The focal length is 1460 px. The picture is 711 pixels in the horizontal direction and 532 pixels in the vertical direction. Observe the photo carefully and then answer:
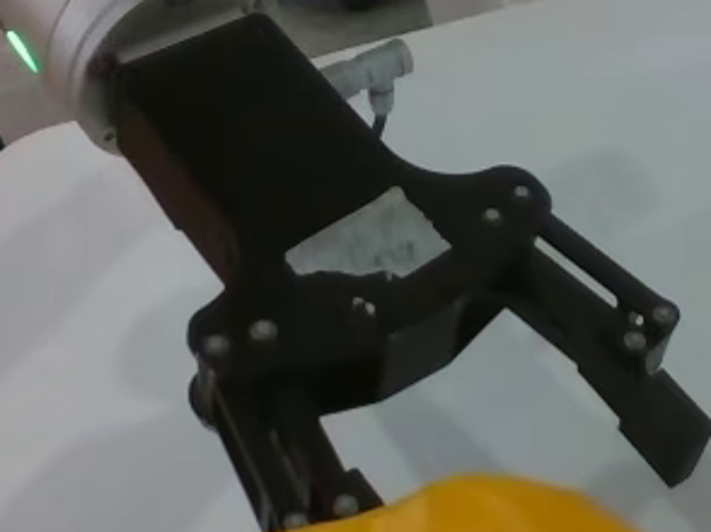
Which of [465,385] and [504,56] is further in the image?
[504,56]

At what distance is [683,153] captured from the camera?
52.8 centimetres

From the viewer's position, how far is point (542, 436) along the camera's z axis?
1.394ft

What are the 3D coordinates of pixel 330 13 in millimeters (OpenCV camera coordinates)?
(-41, -419, 2450)

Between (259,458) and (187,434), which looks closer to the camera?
(259,458)

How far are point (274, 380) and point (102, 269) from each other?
0.949 feet

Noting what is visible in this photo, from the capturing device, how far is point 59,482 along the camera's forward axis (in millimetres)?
467

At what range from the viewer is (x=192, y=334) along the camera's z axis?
29.3 cm

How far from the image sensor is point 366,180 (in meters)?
0.323

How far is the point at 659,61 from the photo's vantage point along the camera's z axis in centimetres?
58.6

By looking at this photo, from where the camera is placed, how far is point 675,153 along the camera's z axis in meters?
0.529

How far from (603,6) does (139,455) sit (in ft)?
0.989

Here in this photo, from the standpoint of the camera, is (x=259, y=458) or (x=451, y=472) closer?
(x=259, y=458)

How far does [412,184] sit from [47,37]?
10.1cm

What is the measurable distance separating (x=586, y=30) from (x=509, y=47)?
3.4 centimetres

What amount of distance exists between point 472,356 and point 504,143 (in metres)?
0.128

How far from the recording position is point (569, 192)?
1.728 feet

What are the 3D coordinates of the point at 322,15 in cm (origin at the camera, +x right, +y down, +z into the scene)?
(-5.3, -41.5, 244.6)

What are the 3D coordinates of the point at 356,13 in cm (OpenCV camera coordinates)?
(0.3, -41.5, 242.3)

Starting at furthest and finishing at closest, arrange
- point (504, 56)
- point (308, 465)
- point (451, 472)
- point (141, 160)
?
point (504, 56)
point (451, 472)
point (141, 160)
point (308, 465)

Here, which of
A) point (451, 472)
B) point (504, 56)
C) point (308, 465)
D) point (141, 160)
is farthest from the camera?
point (504, 56)

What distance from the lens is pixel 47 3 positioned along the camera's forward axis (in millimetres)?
358

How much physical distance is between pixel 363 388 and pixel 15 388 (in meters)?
0.247
